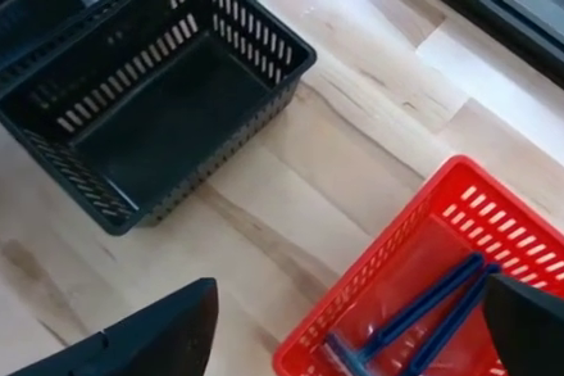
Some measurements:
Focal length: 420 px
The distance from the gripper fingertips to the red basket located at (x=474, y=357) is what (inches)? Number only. 7.0
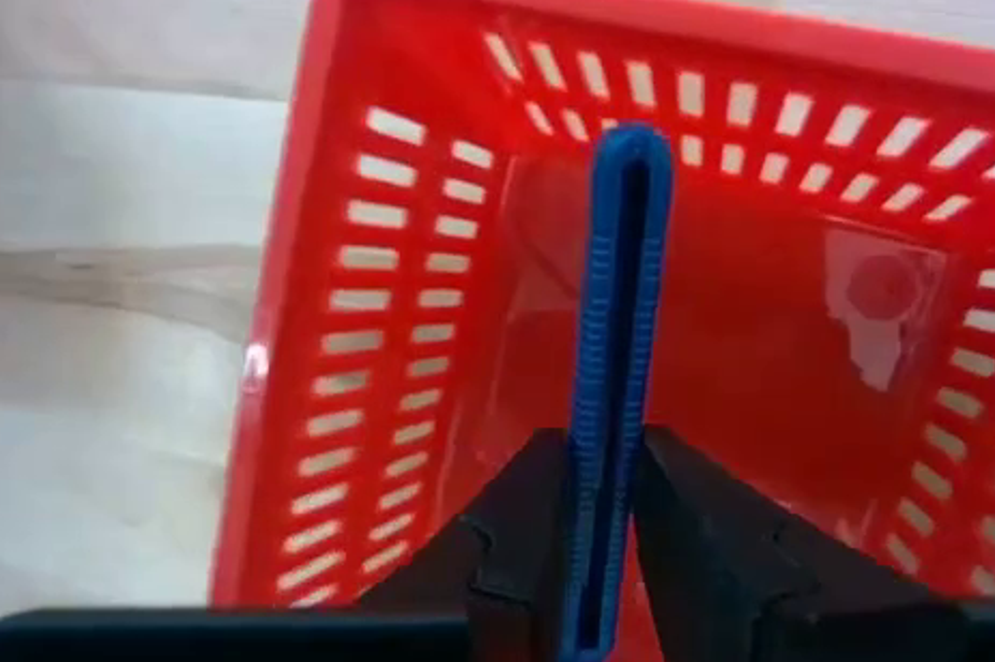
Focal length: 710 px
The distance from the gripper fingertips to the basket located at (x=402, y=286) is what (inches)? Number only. 2.1
